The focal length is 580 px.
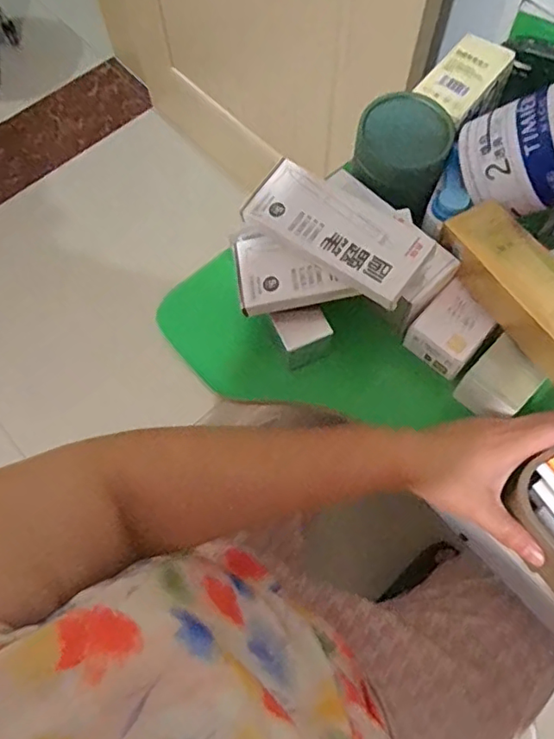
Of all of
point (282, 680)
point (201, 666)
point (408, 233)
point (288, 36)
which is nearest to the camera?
point (201, 666)

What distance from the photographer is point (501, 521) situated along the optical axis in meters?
0.412

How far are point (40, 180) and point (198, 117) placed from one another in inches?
17.28

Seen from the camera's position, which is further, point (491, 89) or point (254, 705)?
point (491, 89)

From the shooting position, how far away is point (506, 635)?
0.575 meters

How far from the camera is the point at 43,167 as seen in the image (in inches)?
57.99

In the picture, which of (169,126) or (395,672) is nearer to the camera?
(395,672)

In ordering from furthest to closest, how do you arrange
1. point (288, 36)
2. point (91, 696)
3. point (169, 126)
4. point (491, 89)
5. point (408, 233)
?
point (169, 126) > point (288, 36) > point (491, 89) > point (408, 233) > point (91, 696)

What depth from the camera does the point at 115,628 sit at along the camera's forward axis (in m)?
0.291

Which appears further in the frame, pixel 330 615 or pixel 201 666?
pixel 330 615

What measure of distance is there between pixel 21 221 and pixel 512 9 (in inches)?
50.10

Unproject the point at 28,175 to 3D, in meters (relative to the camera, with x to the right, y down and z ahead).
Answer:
(-0.630, -0.491, 1.461)

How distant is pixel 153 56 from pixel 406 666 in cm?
140.6

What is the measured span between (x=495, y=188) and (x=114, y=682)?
1.481 feet

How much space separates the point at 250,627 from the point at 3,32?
1.669 meters

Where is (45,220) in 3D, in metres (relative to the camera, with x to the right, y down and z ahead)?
(-0.605, -0.389, 1.507)

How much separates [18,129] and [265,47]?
2.125 ft

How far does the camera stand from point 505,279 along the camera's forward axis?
45.5 centimetres

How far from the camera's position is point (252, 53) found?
1.395 meters

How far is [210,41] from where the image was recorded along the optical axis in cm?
133.8

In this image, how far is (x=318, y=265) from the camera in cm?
47.1

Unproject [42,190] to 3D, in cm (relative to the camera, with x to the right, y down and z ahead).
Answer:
(-60.3, -46.1, 148.6)

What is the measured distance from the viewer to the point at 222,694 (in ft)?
1.033
